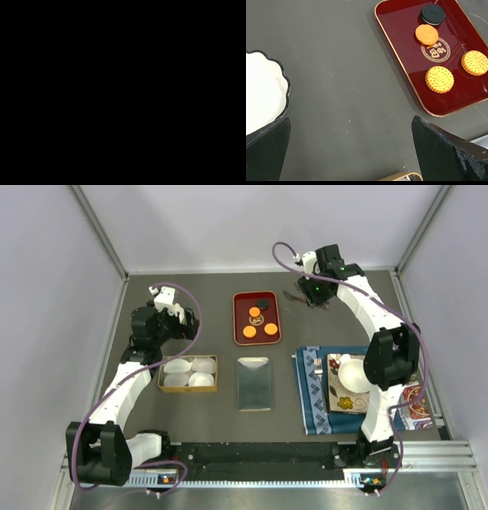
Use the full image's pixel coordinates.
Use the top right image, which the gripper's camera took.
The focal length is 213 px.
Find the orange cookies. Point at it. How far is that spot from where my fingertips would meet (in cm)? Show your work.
Where the fingertips would meet: at (349, 122), depth ≈ 14.9 cm
Orange cookies: at (439, 78), depth ≈ 35.4 cm
Forward = object depth - fingertip depth = 35.4 - 14.9 = 20.5 cm
Right of the fingertips ≈ 15.1 cm
Down from the fingertips ≈ -4.7 cm
Straight-line distance = √(forward² + right² + down²) = √(20.5² + 15.1² + (-4.7)²) = 25.9 cm
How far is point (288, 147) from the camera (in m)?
0.315
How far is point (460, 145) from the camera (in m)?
0.091
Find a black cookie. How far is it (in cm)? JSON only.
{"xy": [432, 13], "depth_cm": 40.1}
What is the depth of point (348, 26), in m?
0.397
